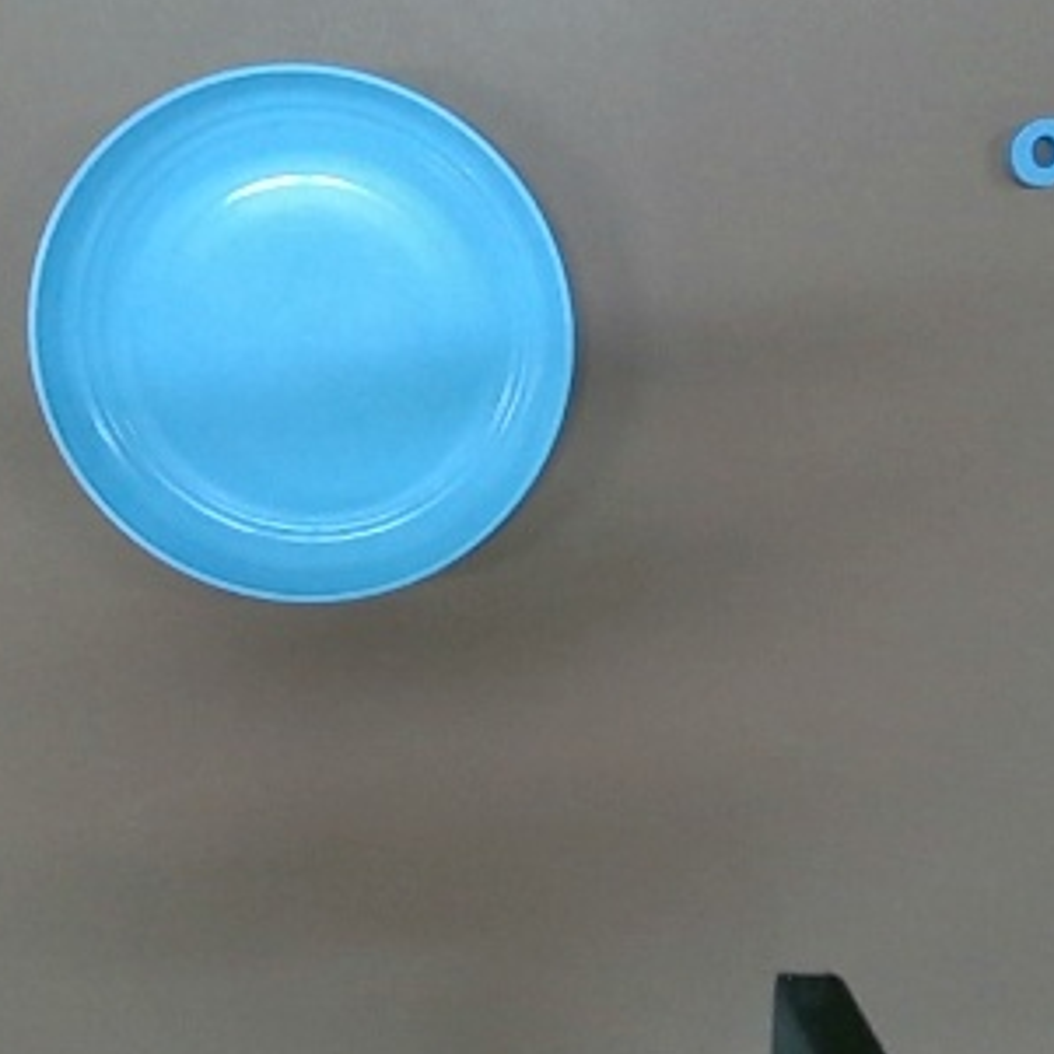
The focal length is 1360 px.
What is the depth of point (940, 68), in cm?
49.1
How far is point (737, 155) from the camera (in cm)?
49.9
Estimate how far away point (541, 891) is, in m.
0.580
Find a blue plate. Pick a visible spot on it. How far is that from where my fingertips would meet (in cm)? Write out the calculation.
Where the fingertips would meet: pixel (377, 1004), depth ≈ 16.4 cm
Blue plate: pixel (306, 327), depth ≈ 51.1 cm
Forward = object depth − fingertip depth = 51.1 − 16.4 = 34.7 cm
Right of the fingertips ≈ -4.8 cm
Down from the fingertips ≈ -12.4 cm
Straight-line distance = √(forward² + right² + down²) = √(34.7² + (-4.8)² + (-12.4)²) = 37.2 cm
